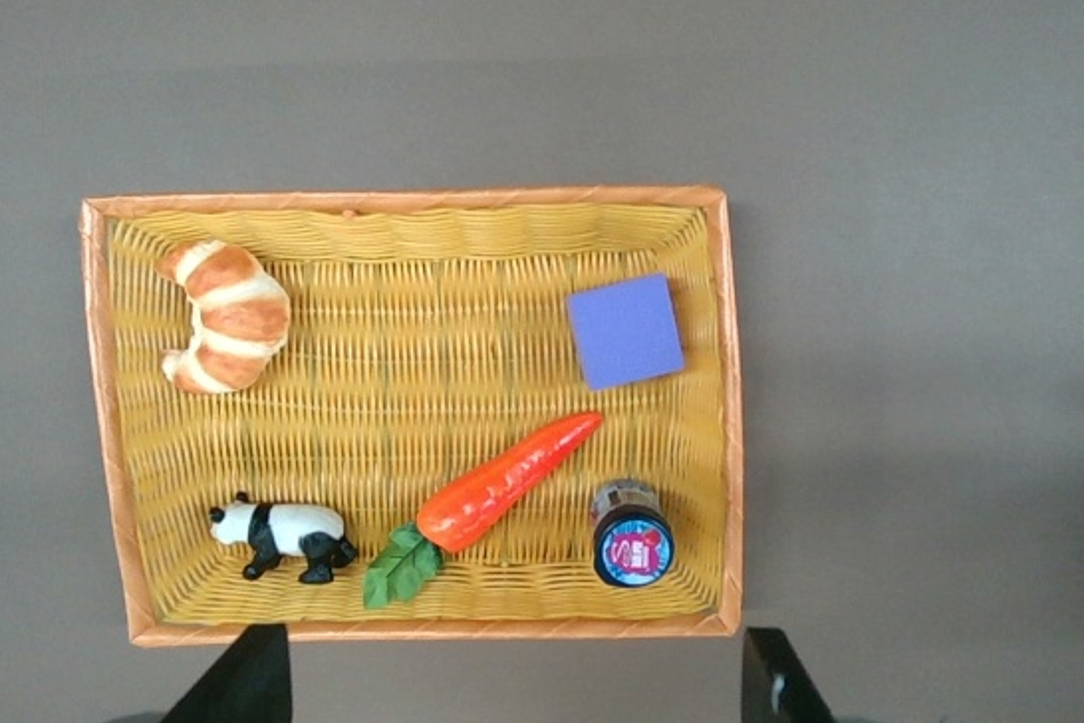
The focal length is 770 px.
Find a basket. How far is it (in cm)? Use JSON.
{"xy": [427, 354], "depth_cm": 53.4}
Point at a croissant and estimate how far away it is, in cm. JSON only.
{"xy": [237, 298], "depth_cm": 48.2}
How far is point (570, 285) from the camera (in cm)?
53.0
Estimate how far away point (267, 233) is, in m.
0.493
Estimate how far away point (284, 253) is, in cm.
51.8
